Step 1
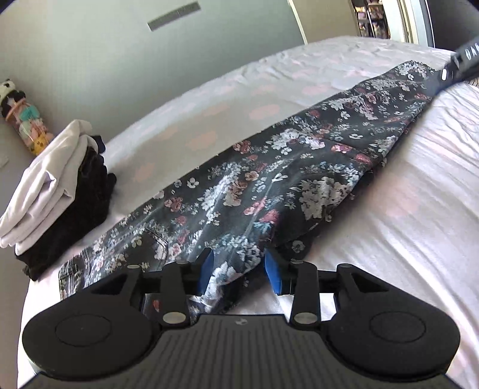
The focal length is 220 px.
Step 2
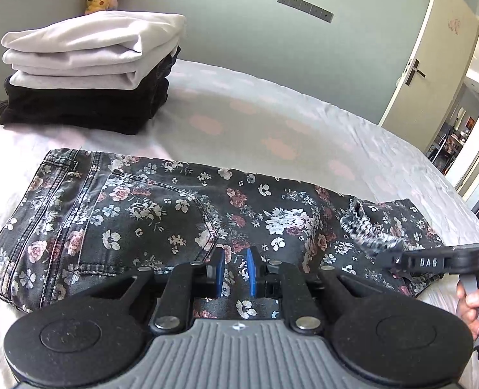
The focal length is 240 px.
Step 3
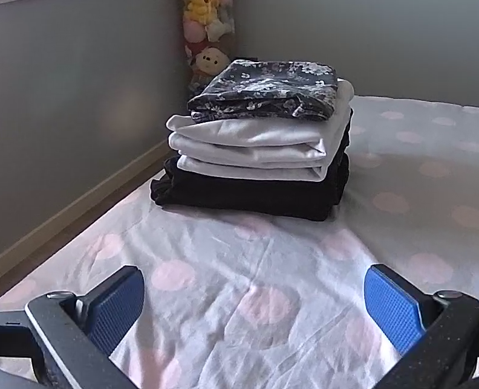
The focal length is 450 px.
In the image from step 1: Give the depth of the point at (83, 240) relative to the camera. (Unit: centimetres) 39.2 centimetres
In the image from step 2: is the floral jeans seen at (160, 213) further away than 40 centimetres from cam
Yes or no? no
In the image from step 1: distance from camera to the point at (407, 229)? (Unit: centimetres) 17.1 centimetres
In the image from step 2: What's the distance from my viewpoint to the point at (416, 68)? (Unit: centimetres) 135.8 centimetres
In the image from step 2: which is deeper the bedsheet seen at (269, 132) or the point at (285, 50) the point at (285, 50)
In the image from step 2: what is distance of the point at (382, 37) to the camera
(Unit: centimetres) 134.9 centimetres
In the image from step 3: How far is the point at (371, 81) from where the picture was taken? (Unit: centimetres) 203.4 centimetres
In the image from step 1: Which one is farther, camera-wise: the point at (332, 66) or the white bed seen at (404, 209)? the point at (332, 66)
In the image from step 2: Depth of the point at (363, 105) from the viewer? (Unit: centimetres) 172.7 centimetres
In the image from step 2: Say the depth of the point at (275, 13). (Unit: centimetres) 133.8 centimetres
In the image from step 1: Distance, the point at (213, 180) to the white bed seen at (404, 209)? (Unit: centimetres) 25.4 centimetres
